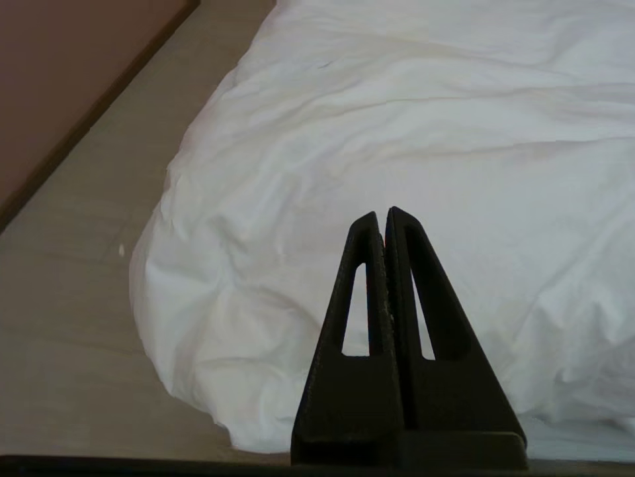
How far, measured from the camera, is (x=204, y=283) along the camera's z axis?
0.42 m

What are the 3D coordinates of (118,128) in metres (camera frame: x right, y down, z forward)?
(-0.582, -0.321, 1.305)

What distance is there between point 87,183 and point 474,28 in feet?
3.35

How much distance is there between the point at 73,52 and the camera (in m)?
1.20

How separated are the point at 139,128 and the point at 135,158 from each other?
125 mm

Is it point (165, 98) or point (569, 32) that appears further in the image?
point (165, 98)

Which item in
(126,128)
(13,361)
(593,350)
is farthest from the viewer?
(126,128)

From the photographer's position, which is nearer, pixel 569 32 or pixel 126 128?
pixel 569 32

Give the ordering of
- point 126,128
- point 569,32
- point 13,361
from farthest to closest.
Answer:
point 126,128
point 13,361
point 569,32

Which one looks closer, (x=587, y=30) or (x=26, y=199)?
(x=587, y=30)

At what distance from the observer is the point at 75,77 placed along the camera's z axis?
4.002 feet

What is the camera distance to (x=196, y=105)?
138.0cm

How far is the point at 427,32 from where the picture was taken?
616mm

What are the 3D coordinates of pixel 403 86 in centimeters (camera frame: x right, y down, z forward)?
(9.7, -17.0, 48.0)

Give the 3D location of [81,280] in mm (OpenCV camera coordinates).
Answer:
(-542, 97, 1023)

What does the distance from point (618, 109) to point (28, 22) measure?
1224 millimetres

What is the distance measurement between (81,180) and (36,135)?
14.5cm

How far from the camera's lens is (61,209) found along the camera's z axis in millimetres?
1134

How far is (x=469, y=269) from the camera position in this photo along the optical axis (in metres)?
0.35

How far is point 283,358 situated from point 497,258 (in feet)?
0.66

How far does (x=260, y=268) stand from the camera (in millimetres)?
410

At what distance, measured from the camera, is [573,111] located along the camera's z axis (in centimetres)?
48.1

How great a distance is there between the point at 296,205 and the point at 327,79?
7.09 inches
